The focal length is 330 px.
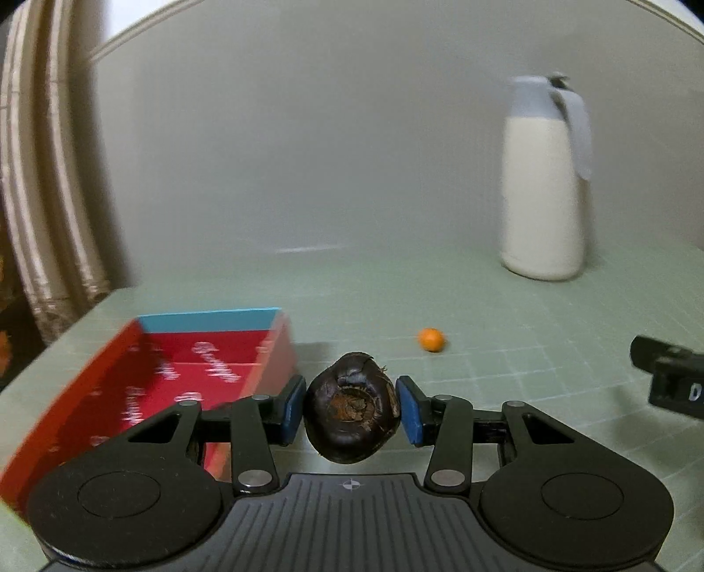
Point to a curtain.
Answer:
(48, 198)

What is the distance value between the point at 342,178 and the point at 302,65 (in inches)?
7.79

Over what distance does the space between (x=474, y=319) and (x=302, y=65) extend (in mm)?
436

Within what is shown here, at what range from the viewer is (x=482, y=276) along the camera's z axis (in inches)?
16.32

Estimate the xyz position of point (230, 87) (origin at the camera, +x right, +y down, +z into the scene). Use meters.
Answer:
(-0.195, -0.352, 0.425)

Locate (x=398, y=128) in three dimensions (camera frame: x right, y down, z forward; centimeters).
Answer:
(7.0, -25.8, 43.3)

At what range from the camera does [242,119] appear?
450mm

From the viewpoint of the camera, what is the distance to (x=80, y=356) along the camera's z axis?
332mm

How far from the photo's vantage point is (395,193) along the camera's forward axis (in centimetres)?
47.8

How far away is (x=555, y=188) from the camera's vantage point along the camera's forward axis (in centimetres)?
31.8

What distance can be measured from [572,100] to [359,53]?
307 mm

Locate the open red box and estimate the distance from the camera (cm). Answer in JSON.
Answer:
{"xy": [167, 387], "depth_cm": 27.1}

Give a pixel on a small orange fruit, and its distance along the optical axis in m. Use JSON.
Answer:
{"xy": [431, 339], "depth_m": 0.282}

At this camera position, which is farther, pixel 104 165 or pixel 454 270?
pixel 104 165

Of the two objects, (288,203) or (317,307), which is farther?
(288,203)

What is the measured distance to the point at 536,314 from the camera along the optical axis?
317 millimetres

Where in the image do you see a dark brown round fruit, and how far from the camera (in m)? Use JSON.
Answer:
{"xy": [352, 411], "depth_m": 0.127}

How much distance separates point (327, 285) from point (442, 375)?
231 millimetres

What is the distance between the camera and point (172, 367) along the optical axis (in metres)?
0.30

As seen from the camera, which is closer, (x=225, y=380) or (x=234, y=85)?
(x=225, y=380)

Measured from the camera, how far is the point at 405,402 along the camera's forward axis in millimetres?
119
